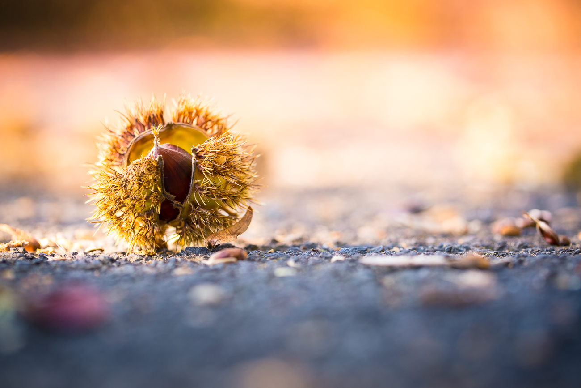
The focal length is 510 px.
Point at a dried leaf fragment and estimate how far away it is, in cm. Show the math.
Pixel: (230, 231)
Edge pixels: (208, 246), (251, 217)
Span in the image = √((251 − 208)² + (246 − 217)²) = 52 px
True span ≈ 2.0 cm
Distance from the camera = focal length × true span / span in the image = 510 × 2.0 / 52 = 19.6 cm
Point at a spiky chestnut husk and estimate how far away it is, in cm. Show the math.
Pixel: (164, 180)
Edge pixels: (91, 194), (254, 156)
Span in the image = √((254 − 91)² + (194 − 156)²) = 167 px
True span ≈ 6.2 cm
Distance from the camera = focal length × true span / span in the image = 510 × 6.2 / 167 = 18.9 cm
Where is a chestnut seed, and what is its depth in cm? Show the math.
Pixel: (174, 176)
Edge pixels: (172, 144), (174, 218)
Span in the image = √((174 − 172)² + (218 − 144)²) = 74 px
True span ≈ 2.7 cm
Distance from the camera = focal length × true span / span in the image = 510 × 2.7 / 74 = 18.6 cm
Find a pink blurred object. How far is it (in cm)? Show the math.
Pixel: (69, 309)
Edge pixels: (24, 312), (108, 306)
Span in the image = √((108 − 24)² + (312 − 306)²) = 84 px
True span ≈ 2.2 cm
Distance from the camera = focal length × true span / span in the image = 510 × 2.2 / 84 = 13.4 cm
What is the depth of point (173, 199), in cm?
18.5
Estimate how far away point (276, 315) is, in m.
0.138
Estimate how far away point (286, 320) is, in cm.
13.6
